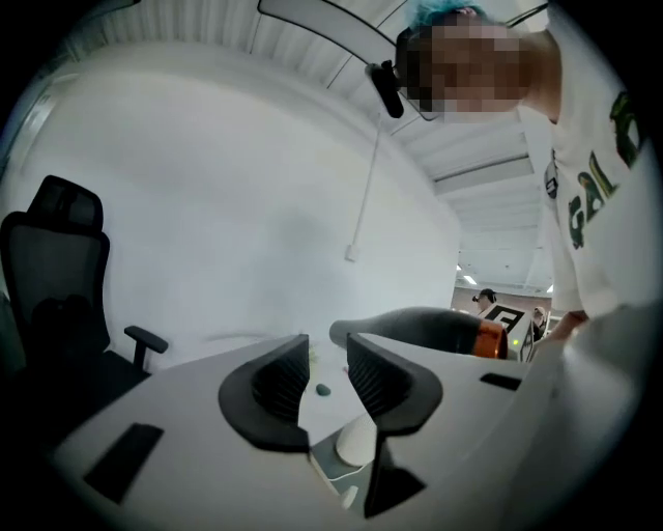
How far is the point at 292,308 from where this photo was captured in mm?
780

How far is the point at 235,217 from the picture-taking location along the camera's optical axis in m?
0.641

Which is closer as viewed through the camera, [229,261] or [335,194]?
[229,261]

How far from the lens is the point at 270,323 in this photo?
726 mm

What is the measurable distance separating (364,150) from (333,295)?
1.057 meters

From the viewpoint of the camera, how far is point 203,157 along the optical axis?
53.7cm

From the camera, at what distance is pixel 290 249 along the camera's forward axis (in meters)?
0.774

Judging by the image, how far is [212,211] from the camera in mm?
588

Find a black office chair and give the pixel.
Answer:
(56, 279)

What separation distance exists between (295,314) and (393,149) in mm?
1539

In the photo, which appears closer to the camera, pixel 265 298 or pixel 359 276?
pixel 265 298

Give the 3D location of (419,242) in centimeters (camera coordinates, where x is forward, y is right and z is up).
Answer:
(133.8, 81.2, 20.6)

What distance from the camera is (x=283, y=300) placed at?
2.489 feet

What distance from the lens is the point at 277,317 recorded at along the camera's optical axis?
0.741m

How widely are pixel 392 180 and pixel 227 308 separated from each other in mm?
1420

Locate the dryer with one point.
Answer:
(425, 327)

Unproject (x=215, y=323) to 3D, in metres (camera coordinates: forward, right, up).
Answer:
(0.598, -0.533, -0.271)

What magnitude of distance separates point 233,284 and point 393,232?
1.104 meters

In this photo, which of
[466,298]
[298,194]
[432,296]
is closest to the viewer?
[298,194]
